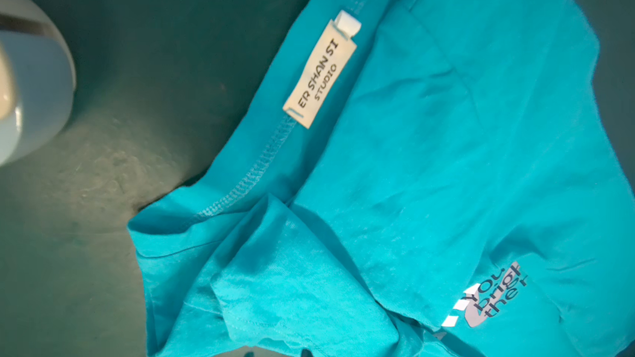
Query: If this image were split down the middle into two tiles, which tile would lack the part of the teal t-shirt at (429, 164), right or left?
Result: left
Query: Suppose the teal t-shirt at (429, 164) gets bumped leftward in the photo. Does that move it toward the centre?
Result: yes
